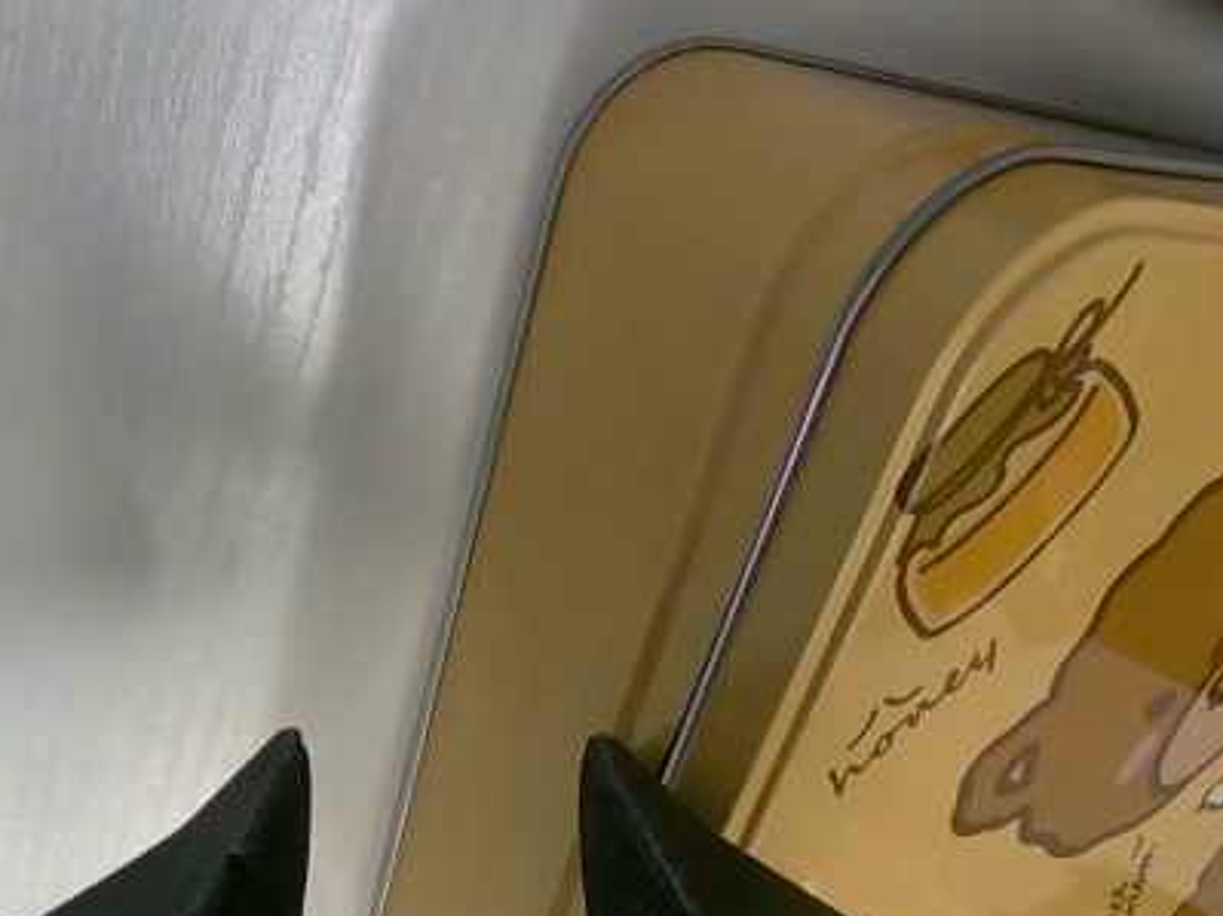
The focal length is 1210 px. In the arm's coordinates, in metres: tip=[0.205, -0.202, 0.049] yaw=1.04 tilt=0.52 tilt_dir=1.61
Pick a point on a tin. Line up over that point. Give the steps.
Tin: at (1080, 491)
Going straight down, the gripper lands at: (335, 616)
Offset right in the image ≈ 0.060 m
Offset up in the image ≈ 0.040 m
Image right, in the arm's axes = (cos(yaw), sin(yaw)) = (cos(1.04), sin(1.04)) = (0.506, 0.862)
Image up, in the arm's axes = (-sin(yaw), cos(yaw)) = (-0.862, 0.506)
Move = offset right × image right + offset up × image up = 0.060 × (0.506, 0.862) + 0.040 × (-0.862, 0.506) = (-0.004, 0.072) m
New position = tip + move = (0.205, -0.202) + (-0.004, 0.072) = (0.201, -0.130) m
Length of the move = √((-0.004)² + 0.072²) = 0.072 m
Lined up before the move (within 0.02 m)? 0.072 ≥ 0.02, so no
